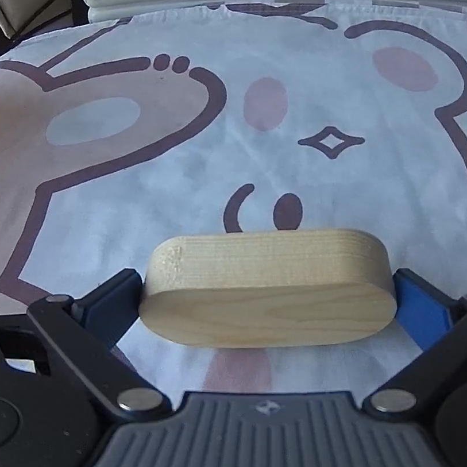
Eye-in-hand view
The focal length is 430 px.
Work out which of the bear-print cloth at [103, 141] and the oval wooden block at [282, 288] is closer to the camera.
the oval wooden block
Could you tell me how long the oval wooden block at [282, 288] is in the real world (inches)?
Approximately 3.1 inches.
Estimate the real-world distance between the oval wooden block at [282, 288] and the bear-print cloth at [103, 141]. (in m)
roughly 0.172 metres
